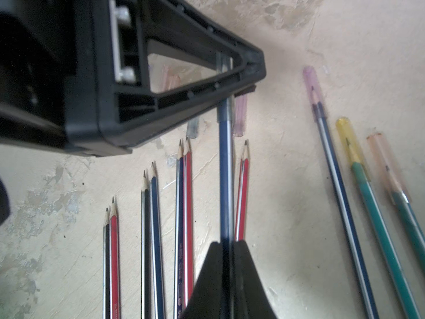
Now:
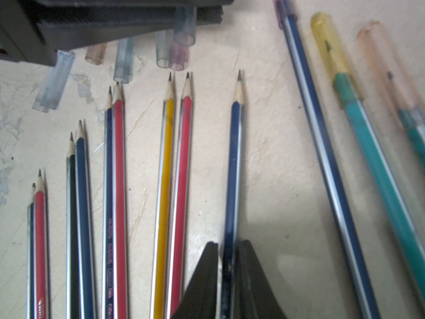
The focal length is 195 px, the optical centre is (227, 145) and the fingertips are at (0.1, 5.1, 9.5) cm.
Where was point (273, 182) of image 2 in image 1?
[308, 228]
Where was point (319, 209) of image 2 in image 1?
[340, 249]
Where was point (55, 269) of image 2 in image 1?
[125, 280]
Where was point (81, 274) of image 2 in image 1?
[154, 286]
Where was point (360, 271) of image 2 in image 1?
[368, 293]
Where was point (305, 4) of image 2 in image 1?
[332, 107]
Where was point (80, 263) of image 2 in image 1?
[153, 277]
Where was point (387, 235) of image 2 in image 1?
[384, 270]
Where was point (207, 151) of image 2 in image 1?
[259, 200]
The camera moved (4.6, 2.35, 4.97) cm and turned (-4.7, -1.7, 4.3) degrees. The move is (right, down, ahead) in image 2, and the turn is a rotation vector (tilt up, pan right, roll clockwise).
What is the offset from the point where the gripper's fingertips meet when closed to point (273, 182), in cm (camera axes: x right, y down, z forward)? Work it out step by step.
Same point in image 1: (308, 228)
Lens distortion: small
With the camera's turn undone = (308, 228) rotated by (4.7, 1.7, -4.3) degrees = (318, 204)
Disparity in x = 318 - 273 = 45 px
Pixels from centre = 318 - 227 = 91 px
Depth = (focal length * move right - pixels from centre * move ahead) / disparity = (195 * 4.6 - 91 * 4.97) / 45 = (897 - 452.27) / 45 = 444.73 / 45 = 9.9 cm
Right of the camera = (x - centre x) * depth / focal length = (273 - 227) * 9.9 / 195 = 2.3 cm
Down from the camera = (y - centre y) * depth / focal length = (182 - 145) * 9.9 / 195 = 1.9 cm
Offset = (right, down, depth) - fingertips = (2.3, 1.9, 9.9) - (0.1, 5.1, 9.5) = (2.2, -3.2, 0.4) cm
If I closed now, would that point be between the fingertips? no
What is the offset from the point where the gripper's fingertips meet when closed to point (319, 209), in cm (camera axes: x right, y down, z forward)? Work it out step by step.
Same point in image 1: (340, 249)
Lens distortion: small
With the camera's turn undone = (340, 249) rotated by (4.7, 1.7, -4.3) degrees = (350, 222)
Disparity in x = 350 - 319 = 31 px
Pixels from centre = 350 - 227 = 123 px
Depth = (focal length * move right - pixels from centre * move ahead) / disparity = (195 * 4.6 - 123 * 4.97) / 31 = (897 - 611.31) / 31 = 285.69 / 31 = 9.2 cm
Right of the camera ≈ 4.3 cm
Down from the camera ≈ 2.8 cm
Offset = (right, down, depth) - fingertips = (4.3, 2.8, 9.2) - (0.1, 5.1, 9.5) = (4.2, -2.3, -0.3) cm
If I closed now, would that point be between the fingertips? no
